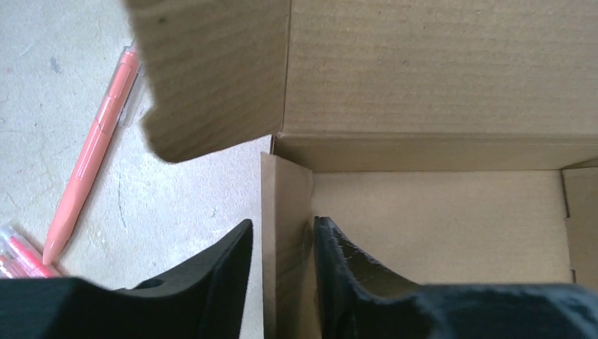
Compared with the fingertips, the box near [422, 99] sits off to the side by 50 millimetres to the right.
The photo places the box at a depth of 105 millimetres.
